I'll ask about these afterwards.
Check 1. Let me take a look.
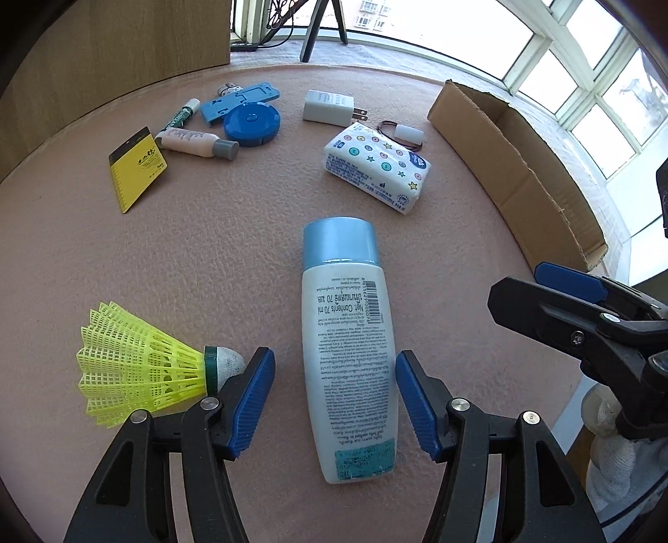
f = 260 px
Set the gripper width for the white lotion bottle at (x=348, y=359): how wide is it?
4.4 centimeters
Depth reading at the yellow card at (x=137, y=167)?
I'd estimate 15.0 centimeters.
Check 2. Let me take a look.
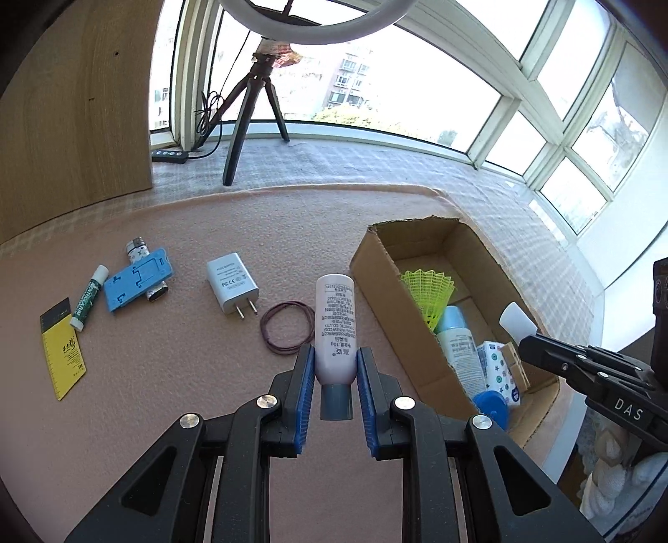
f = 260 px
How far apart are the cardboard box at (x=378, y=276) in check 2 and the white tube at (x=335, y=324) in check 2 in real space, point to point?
It's about 12.9 centimeters.
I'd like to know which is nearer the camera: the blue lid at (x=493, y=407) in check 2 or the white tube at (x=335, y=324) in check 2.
The white tube, it seems.
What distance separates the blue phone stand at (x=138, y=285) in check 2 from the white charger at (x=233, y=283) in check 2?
It comes to 9.7 centimeters.
